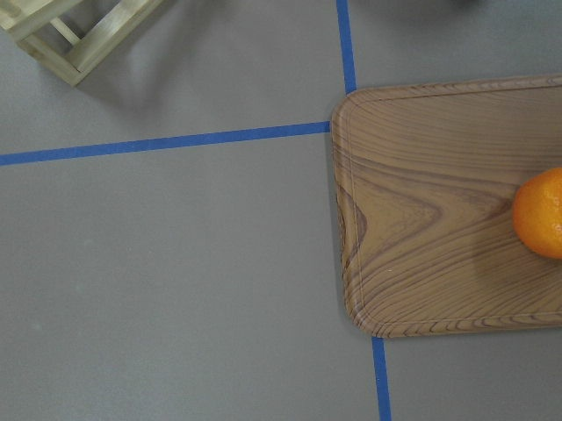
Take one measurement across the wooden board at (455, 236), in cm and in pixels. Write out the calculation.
True span ≈ 21.4 cm
Endpoints: (445, 84), (462, 331)
Apparent span = √((462 - 445)² + (331 - 84)²) = 248 px
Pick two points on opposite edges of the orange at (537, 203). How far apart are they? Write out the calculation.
True span ≈ 6.1 cm
Endpoints: (537, 175), (537, 253)
Apparent span = 253 - 175 = 78 px
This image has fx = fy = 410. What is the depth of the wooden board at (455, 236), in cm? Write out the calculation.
Depth = focal length · true span / apparent span = 410 · 21.4 / 248 = 35.4 cm
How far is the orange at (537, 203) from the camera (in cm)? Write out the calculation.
Depth = focal length · true span / apparent span = 410 · 6.1 / 78 = 32.1 cm
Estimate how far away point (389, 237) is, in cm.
35.3
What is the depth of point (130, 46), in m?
0.388
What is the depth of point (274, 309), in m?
0.364
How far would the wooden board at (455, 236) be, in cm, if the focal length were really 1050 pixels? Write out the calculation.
Depth = focal length · true span / apparent span = 1050 · 21.4 / 248 = 90.6 cm
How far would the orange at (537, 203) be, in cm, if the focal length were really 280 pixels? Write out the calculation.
Depth = focal length · true span / apparent span = 280 · 6.1 / 78 = 21.9 cm
